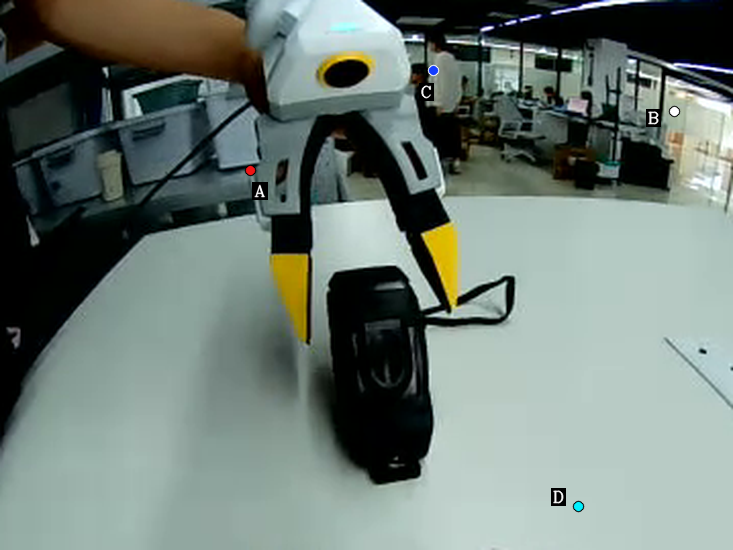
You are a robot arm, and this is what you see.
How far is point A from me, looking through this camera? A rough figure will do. approximately 126cm
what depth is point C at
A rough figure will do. approximately 358cm
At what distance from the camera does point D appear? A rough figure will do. approximately 17cm
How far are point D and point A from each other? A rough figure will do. approximately 126cm
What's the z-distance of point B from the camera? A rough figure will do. approximately 448cm
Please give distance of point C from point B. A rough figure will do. approximately 362cm
